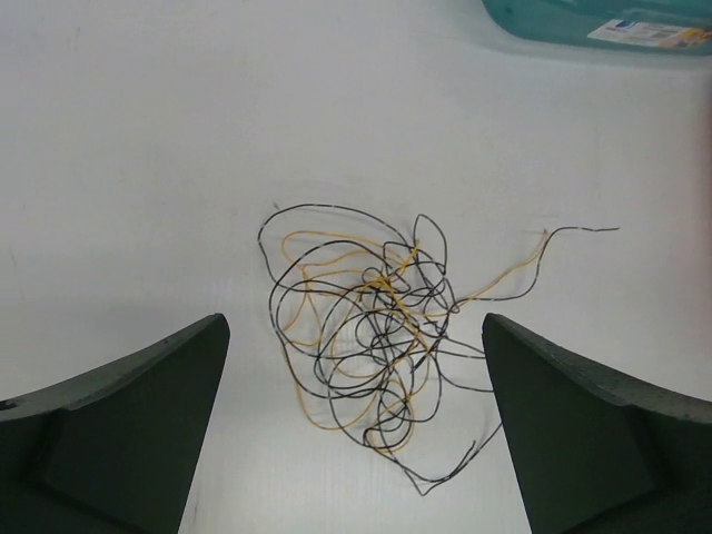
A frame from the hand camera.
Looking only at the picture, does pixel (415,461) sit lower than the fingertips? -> Yes.
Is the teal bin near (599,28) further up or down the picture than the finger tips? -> In the picture, the teal bin near (599,28) appears further up.
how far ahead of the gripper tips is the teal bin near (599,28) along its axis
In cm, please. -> Something like 33.0 centimetres.
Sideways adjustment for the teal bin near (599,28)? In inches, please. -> My estimate is 9.2 inches to the right.
